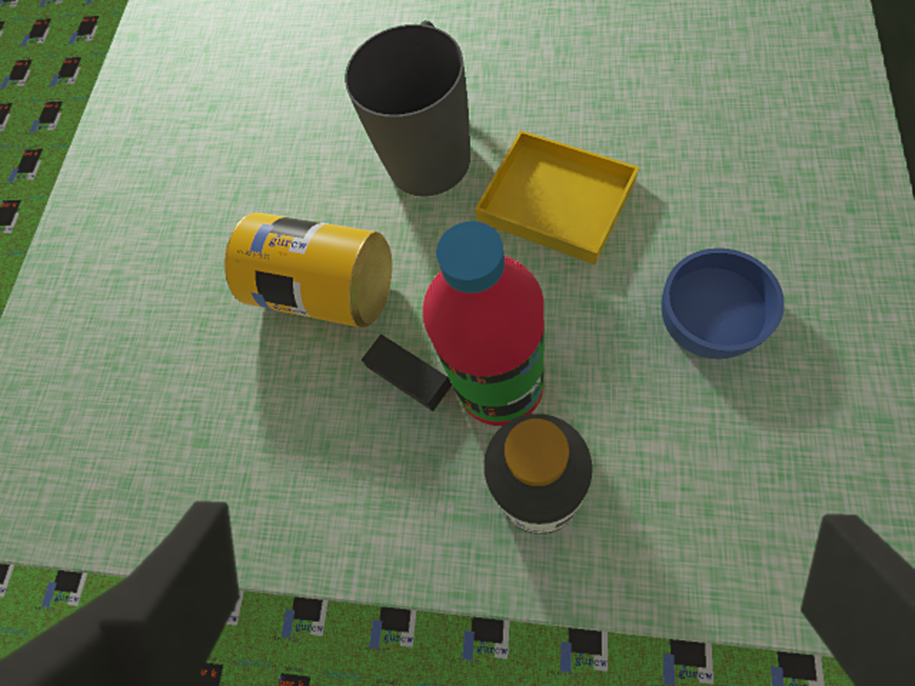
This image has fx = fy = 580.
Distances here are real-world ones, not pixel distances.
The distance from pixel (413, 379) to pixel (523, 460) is 6.8 in.
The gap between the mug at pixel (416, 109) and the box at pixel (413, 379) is 5.4 in.
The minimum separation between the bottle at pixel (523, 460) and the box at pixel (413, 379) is 2.7 in.
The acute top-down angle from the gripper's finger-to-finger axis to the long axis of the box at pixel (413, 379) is 34°.
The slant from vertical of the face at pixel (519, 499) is 29°.
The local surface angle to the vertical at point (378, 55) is 2°.
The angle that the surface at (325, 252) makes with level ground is 1°.
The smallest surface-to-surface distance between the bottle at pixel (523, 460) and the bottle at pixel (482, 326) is 0.8 in.
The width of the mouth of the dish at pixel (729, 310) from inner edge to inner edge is 2.9 in.
